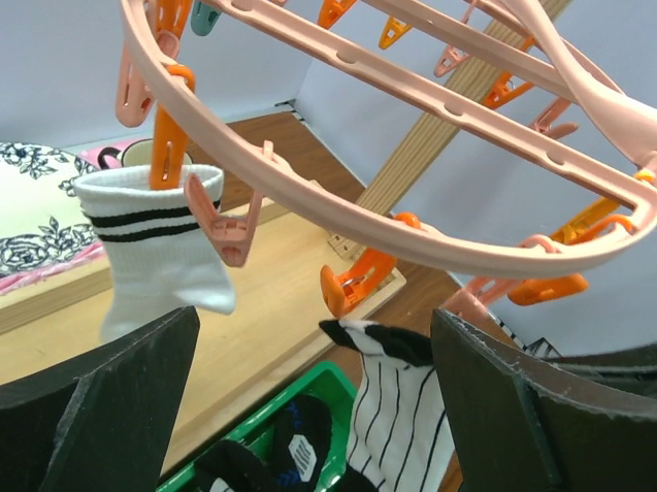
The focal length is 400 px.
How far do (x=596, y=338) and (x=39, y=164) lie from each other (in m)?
0.913

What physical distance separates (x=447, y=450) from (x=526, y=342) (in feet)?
2.101

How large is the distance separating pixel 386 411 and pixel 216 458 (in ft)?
0.640

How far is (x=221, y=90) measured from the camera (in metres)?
0.764

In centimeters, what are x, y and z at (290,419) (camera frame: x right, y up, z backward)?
(-4.3, -19.6, -45.2)

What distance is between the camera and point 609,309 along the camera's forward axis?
653mm

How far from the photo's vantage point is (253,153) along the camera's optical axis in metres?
0.140

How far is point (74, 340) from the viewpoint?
44.3 centimetres

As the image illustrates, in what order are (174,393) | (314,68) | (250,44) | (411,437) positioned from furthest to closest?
(314,68)
(250,44)
(411,437)
(174,393)

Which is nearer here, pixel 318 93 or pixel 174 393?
pixel 174 393

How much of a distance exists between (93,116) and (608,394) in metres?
0.722

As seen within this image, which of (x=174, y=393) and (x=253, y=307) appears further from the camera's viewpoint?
(x=253, y=307)

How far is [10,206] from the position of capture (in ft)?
1.637

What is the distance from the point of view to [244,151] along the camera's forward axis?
0.459 ft

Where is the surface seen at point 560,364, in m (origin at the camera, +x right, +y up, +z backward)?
(0.110, -0.056, -0.187)

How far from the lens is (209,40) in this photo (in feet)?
2.184

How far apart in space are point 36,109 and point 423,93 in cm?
57.5

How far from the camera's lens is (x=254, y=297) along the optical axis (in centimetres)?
56.5

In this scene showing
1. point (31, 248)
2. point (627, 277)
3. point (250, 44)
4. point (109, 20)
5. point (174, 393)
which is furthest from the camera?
point (250, 44)

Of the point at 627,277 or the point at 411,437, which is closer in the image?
the point at 411,437

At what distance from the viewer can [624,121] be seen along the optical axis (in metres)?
0.242

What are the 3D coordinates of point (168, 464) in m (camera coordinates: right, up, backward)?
(-0.148, -0.202, -0.368)
